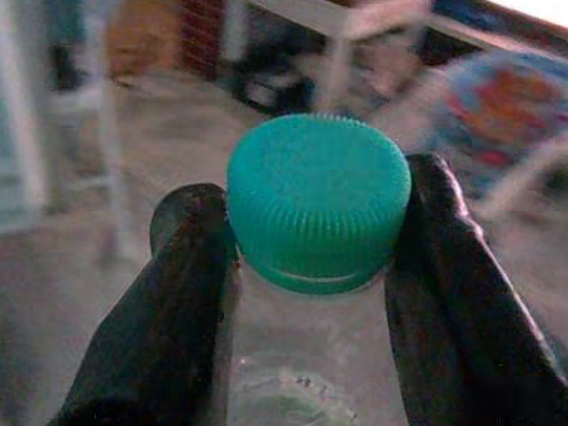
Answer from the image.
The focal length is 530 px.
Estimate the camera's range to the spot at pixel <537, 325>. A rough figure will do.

6cm

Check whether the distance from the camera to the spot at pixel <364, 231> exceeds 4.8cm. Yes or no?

Yes

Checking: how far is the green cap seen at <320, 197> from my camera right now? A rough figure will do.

8cm

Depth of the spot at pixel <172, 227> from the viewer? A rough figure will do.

8cm

